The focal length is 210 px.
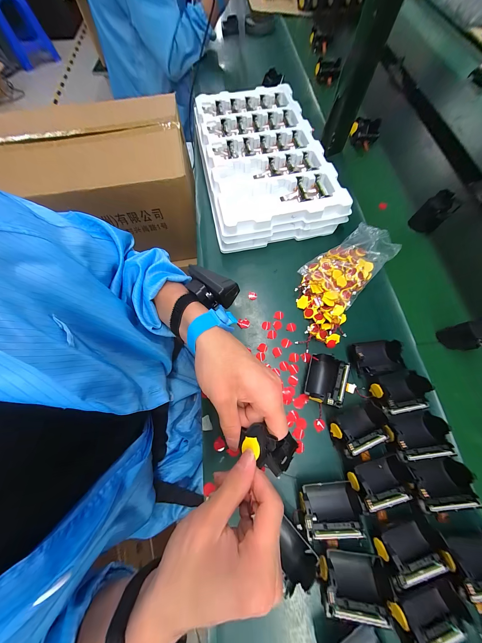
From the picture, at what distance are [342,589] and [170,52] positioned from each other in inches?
53.46

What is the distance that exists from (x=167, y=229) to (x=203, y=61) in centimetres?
64.2

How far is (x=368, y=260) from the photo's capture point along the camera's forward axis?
401 millimetres

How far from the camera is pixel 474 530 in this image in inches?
9.92

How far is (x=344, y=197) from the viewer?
386mm

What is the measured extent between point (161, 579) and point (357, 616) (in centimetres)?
23.6

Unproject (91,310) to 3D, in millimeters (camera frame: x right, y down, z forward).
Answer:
(-162, -12, 229)

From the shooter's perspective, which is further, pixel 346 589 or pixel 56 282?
pixel 346 589

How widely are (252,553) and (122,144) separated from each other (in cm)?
71.5

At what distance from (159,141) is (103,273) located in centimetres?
40.7

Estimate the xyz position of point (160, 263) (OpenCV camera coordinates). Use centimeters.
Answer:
(-11.2, -7.9, 29.1)

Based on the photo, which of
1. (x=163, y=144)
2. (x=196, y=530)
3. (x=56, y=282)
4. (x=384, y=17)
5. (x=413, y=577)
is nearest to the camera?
(x=196, y=530)

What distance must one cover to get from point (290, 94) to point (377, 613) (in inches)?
35.80

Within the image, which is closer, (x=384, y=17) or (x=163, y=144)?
(x=384, y=17)

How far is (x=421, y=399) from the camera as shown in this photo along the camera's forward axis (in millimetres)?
308

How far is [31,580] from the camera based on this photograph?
142mm

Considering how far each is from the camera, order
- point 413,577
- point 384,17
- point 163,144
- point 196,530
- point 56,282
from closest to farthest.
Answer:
point 196,530, point 56,282, point 413,577, point 384,17, point 163,144

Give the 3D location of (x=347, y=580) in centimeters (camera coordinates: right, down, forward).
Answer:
(12.5, 30.5, 24.9)

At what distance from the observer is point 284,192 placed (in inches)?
16.50

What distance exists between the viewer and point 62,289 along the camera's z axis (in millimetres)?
203

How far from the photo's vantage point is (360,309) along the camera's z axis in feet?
1.246

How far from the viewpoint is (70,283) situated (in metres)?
0.209

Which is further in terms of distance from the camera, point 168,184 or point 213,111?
point 213,111
